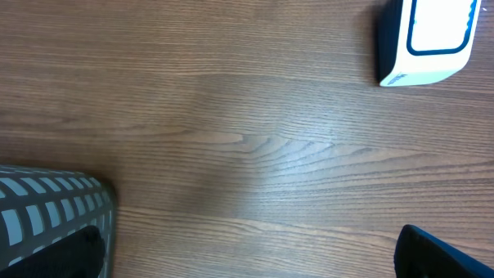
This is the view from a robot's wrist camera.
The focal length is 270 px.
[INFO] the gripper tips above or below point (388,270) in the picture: Above.
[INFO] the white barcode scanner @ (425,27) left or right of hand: Right.
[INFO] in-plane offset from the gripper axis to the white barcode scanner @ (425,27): Right 22.7 cm, up 6.4 cm.
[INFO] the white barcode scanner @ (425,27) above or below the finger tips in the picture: Above.
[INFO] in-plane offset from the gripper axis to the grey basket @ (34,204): Left 15.5 cm, down 5.8 cm.
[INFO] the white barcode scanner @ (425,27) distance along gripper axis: 27.1 cm.
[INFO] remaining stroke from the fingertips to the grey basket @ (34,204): 9.4 cm.
